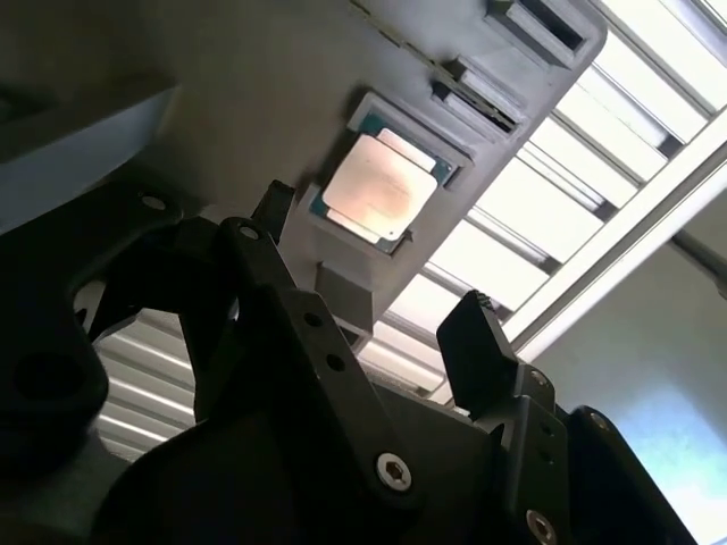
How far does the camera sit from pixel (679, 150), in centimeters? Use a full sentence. The range from the camera to pixel (679, 150) is 21.8 centimeters.
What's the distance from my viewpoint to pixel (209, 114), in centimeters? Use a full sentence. In this image, the depth of pixel (209, 114) is roughly 19.9 centimeters.
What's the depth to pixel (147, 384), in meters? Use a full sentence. Pixel (147, 384) sits 0.296 meters from the camera.
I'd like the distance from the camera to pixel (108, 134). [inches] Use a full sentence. The camera is separated from pixel (108, 134) by 5.7 inches.
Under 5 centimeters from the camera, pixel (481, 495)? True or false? False.
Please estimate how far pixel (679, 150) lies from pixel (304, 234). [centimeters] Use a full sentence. Going straight from pixel (679, 150) to pixel (304, 234) covers 19.0 centimeters.
